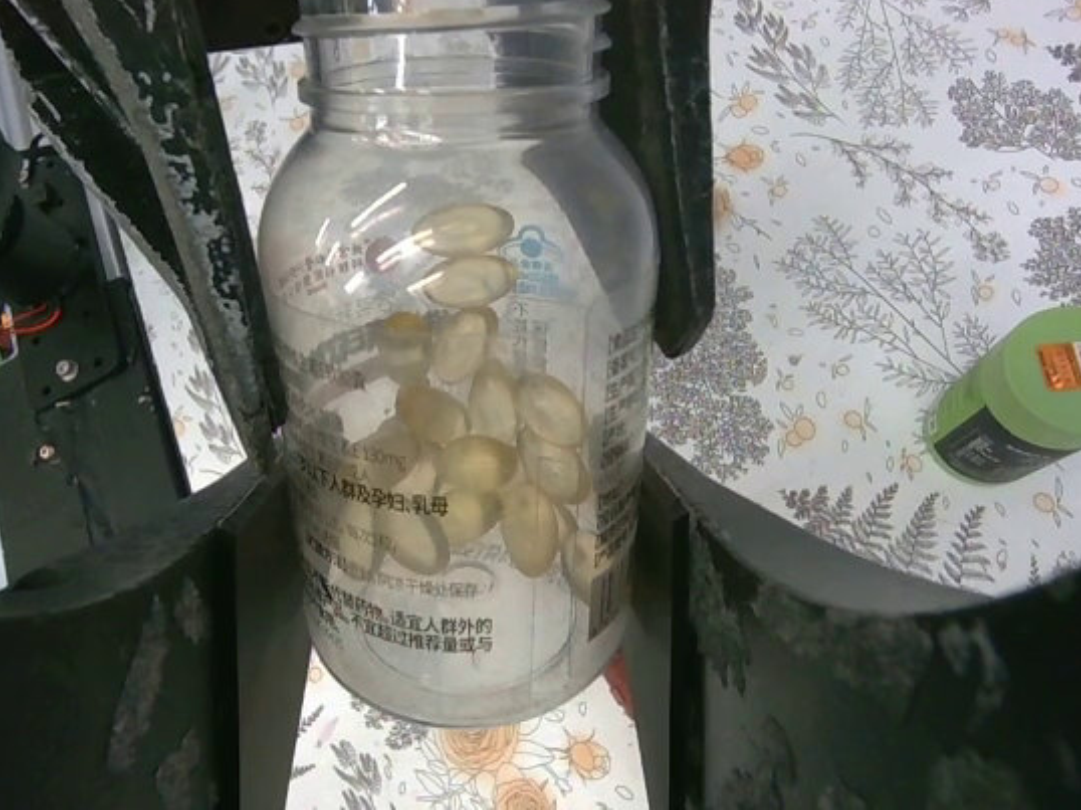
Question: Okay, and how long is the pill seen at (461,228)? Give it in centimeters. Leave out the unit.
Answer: 1.0

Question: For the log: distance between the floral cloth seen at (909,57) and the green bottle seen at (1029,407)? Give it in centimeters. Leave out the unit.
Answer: 26.6

